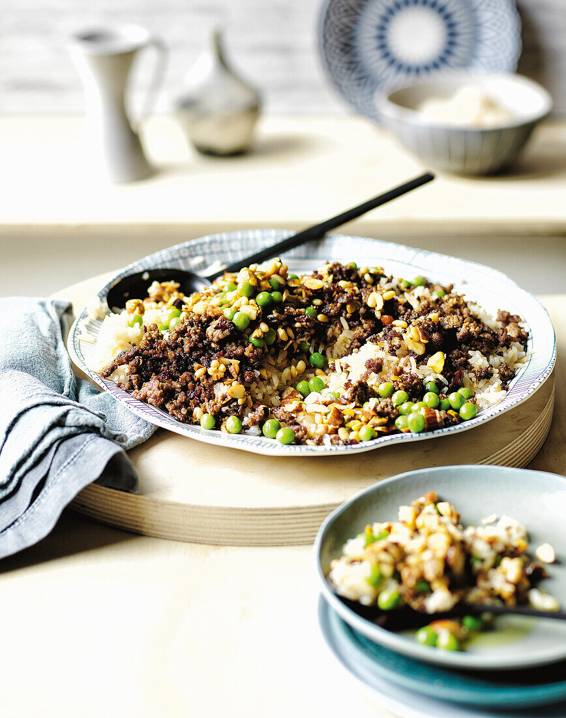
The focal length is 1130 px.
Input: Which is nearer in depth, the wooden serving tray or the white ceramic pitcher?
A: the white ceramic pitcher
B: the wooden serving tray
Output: B
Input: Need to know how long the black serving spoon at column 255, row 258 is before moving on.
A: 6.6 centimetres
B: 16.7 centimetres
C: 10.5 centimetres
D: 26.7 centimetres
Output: D
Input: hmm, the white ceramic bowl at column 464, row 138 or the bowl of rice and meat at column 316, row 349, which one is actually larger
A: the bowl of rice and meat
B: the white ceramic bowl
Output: A
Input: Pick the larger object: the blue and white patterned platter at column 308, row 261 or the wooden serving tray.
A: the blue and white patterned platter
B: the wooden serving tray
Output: A
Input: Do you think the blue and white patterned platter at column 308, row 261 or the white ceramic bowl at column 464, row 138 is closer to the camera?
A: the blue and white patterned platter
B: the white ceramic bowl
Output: A
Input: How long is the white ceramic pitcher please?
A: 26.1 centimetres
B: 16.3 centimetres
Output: B
